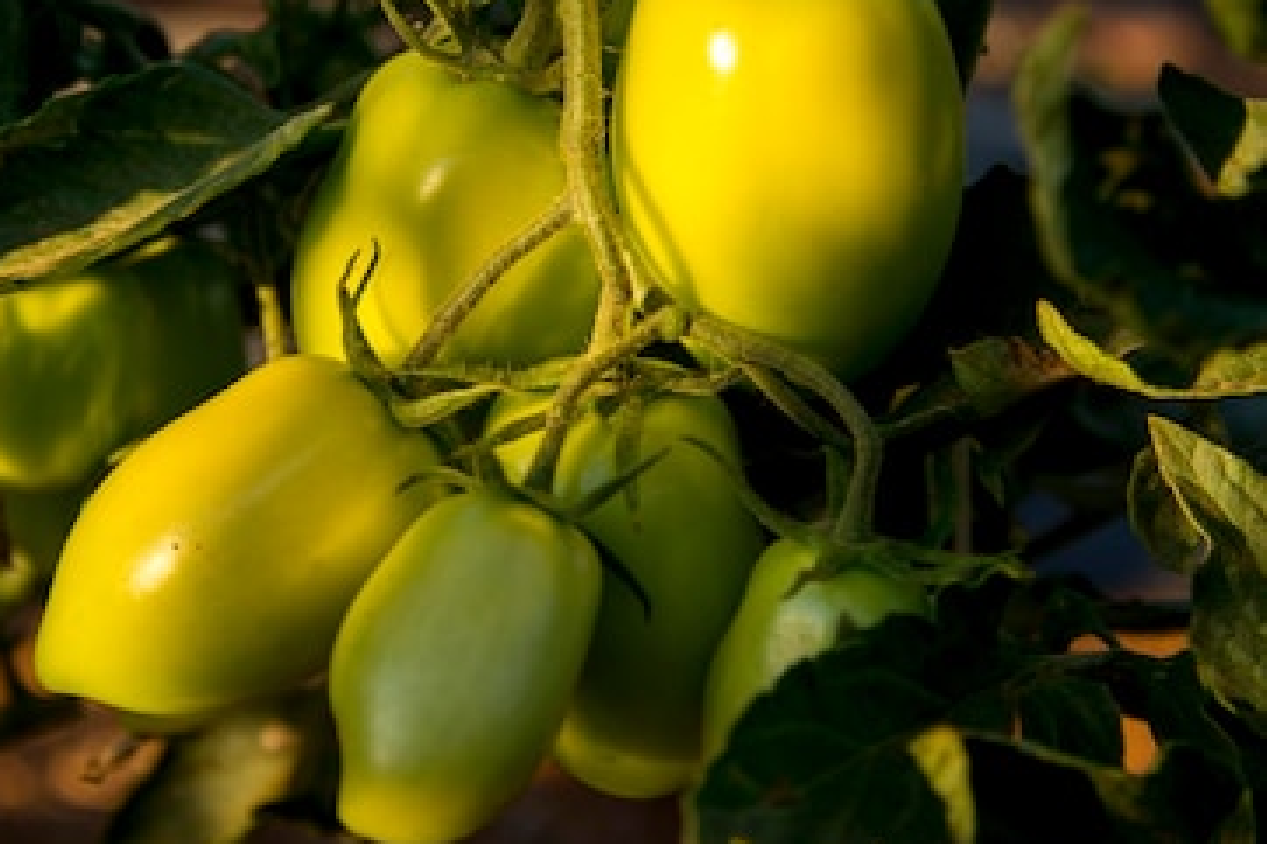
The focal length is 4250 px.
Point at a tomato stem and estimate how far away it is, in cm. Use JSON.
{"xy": [834, 400], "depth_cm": 66.3}
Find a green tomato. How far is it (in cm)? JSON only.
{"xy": [792, 145], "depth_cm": 64.5}
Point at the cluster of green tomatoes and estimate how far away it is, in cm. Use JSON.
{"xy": [505, 372], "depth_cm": 68.7}
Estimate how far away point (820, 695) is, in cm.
63.5
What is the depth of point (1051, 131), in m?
0.58
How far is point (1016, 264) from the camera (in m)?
0.71
